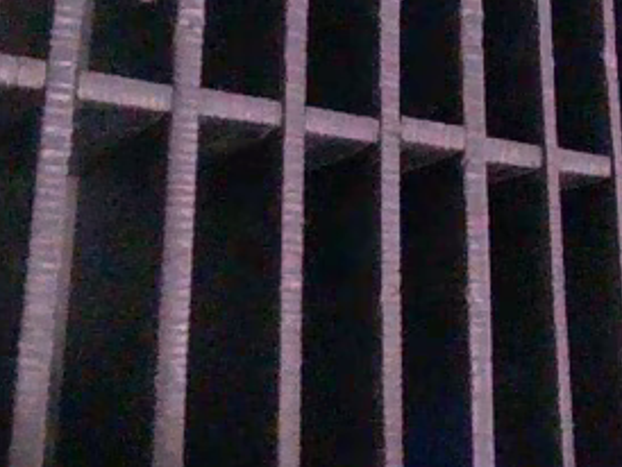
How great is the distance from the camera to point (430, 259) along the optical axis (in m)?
0.350

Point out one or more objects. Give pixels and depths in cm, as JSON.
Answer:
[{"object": "black container", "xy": [293, 116], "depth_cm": 30.3}]

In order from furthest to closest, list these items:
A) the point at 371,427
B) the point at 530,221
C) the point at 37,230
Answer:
the point at 530,221 → the point at 371,427 → the point at 37,230

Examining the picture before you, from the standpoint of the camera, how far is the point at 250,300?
31.3 centimetres

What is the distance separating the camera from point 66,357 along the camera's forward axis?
0.336m

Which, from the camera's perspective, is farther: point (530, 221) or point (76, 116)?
point (530, 221)

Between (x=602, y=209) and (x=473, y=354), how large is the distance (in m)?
0.098

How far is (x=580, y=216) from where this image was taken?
15.20 inches

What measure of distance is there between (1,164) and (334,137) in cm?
12.2

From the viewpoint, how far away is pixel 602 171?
1.224 ft

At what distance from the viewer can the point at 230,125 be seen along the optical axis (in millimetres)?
298

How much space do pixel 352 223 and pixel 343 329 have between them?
39mm

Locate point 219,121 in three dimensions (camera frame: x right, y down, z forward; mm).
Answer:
(-30, -37, 295)

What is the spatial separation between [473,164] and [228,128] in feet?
0.325

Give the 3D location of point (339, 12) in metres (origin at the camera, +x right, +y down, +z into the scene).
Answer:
(0.011, -0.088, 0.349)

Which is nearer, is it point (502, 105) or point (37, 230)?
point (37, 230)

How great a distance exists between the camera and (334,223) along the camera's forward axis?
340 mm

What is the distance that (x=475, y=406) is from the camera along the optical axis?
12.86 inches
